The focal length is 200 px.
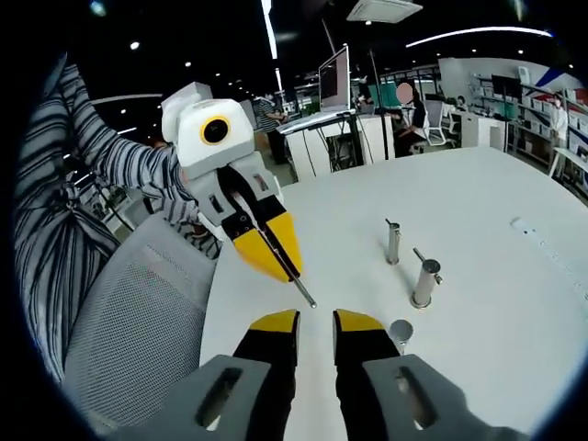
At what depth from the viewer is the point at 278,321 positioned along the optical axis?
0.307ft

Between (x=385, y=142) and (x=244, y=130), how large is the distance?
192.9 cm

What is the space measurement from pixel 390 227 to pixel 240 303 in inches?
9.02

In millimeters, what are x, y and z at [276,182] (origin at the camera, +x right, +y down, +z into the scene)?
(-27, -39, 173)

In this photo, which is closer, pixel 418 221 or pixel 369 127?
pixel 418 221

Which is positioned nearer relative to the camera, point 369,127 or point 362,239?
point 362,239

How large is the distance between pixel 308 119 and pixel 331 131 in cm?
145.6

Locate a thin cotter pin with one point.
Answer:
[300,288]

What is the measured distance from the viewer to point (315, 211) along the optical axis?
416 mm

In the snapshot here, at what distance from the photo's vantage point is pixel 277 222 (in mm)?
146

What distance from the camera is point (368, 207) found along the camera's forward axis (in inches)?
15.03

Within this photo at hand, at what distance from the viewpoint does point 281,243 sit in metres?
0.140

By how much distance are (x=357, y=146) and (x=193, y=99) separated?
794 millimetres

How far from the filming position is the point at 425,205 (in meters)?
0.339

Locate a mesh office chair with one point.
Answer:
(139, 313)

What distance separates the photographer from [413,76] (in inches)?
131.75

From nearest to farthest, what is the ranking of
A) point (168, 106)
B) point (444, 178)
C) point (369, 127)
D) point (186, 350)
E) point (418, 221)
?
point (168, 106) → point (186, 350) → point (418, 221) → point (444, 178) → point (369, 127)

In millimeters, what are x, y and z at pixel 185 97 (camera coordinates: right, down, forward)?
(-122, -129, 136)

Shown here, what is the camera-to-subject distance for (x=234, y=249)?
1.215 feet
